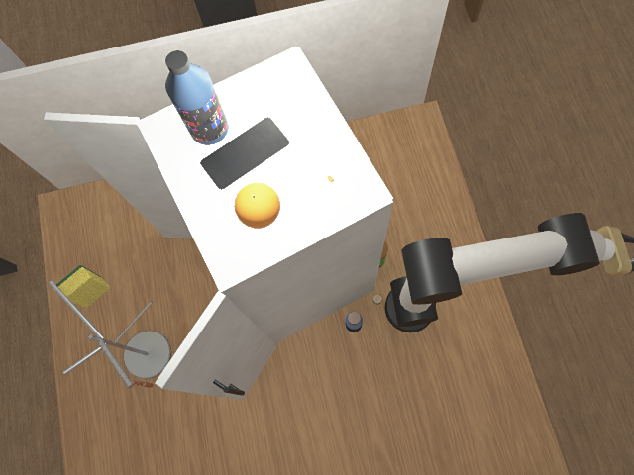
Which of the bottle at x=354, y=322 and the phone at x=245, y=153 is at the greater distance from the camera?
The bottle
Which of the point at x=594, y=211 and the point at x=484, y=246 is at the greater distance from the camera?
The point at x=594, y=211
Which of the point at x=264, y=290 and the point at x=322, y=308 is at the greater distance from the camera?
The point at x=322, y=308
In this picture, how far from the camera is the sponge at x=83, y=286 (metres)?
1.25 meters
Tell me how far it is between the sponge at x=83, y=286 and the bottle at x=354, y=322. I need it in metres.
0.62 meters
Looking at this photo, what's the depth of the point at x=226, y=470 (metres)?
1.39 meters
Depth reading at the point at x=608, y=236 (metres)?
1.22 meters
Can you measure the point at x=322, y=308 to the phone at x=245, y=153 (metres)?
0.56 meters
